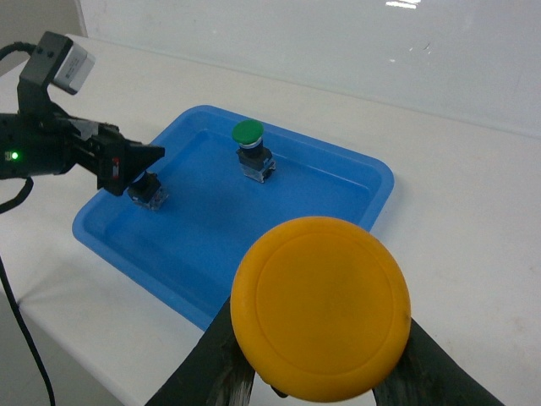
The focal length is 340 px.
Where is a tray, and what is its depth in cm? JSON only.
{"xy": [183, 249], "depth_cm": 39.9}
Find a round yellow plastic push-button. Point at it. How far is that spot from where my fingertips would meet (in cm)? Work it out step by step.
Where the fingertips would meet: pixel (304, 286), depth ≈ 10.1 cm
Round yellow plastic push-button: pixel (322, 313), depth ≈ 6.9 cm
Ahead = object depth − fingertip depth = 6.9 − 10.1 = -3.2 cm
Right of the fingertips ≈ 0.1 cm
Down from the fingertips ≈ -0.2 cm
Total distance = √(ahead² + right² + down²) = √((-3.2)² + 0.1² + (-0.2)²) = 3.2 cm
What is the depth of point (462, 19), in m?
0.41
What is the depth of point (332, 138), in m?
0.47
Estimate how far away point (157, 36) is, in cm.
69.6
